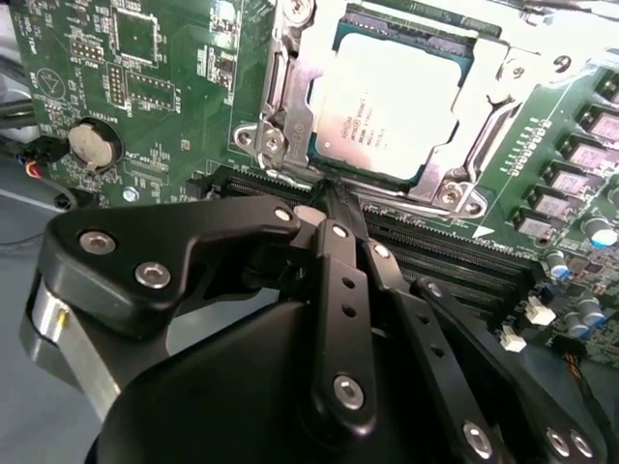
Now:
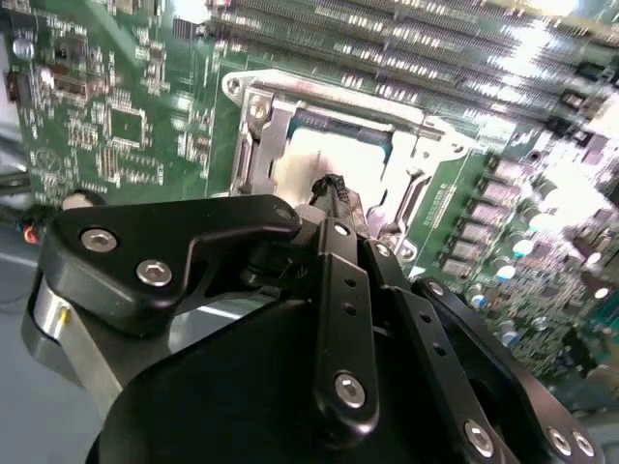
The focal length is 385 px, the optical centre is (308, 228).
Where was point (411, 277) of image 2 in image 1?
[475, 239]
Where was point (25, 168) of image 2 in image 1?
[30, 94]
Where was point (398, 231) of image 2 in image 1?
[467, 179]
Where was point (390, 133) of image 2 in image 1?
[471, 42]
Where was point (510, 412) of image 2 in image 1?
on the gripper
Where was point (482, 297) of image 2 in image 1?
[565, 267]
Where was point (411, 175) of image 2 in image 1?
[493, 104]
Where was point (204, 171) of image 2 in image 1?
[229, 96]
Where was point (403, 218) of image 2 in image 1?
[475, 162]
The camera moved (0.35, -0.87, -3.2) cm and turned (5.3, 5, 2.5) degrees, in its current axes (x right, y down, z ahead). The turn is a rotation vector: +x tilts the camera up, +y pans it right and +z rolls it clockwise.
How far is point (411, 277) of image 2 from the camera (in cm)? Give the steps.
Match in image 1: (475, 239)
Lens distortion: small
Without the rotation = (475, 239) rotated by (-5.3, -5, -2.5) degrees = (438, 267)
Shift in x = 438 - 411 = 27 px
Pixels from centre = 438 - 308 = 130 px
Depth = (focal length × move right - pixels from centre × move ahead) / shift = (385 × 0.35 - 130 × (-3.2)) / 27 = (134.75 - (-416)) / 27 = 550.75 / 27 = 20.4 cm
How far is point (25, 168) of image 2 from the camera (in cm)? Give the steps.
Match in image 1: (30, 94)
Lens distortion: small
Without the rotation = (30, 94) rotated by (-5.3, -5, -2.5) degrees = (-21, 138)
Shift in x = -21 - 25 = -46 px
Pixels from centre = -21 - 308 = -329 px
Depth = (focal length × move right - pixels from centre × move ahead) / shift = (385 × 0.35 - (-329) × (-3.2)) / (-46) = (134.75 - 1052.8) / (-46) = -918.05 / (-46) = 20.0 cm
